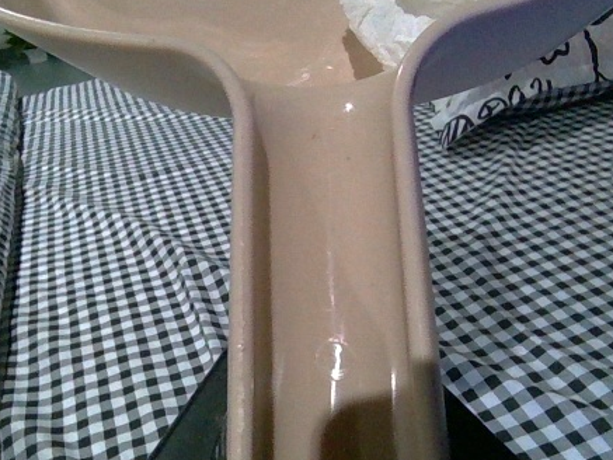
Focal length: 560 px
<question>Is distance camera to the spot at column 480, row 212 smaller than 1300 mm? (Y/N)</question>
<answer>Y.</answer>
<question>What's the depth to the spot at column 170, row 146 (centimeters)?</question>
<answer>101.1 cm.</answer>
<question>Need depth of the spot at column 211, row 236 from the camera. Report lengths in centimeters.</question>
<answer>71.8 cm.</answer>
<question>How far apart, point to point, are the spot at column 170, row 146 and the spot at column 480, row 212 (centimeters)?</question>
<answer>56.6 cm.</answer>
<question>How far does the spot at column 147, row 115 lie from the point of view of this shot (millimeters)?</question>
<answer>1178 mm.</answer>
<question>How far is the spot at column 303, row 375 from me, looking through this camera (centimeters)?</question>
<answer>8.0 cm.</answer>
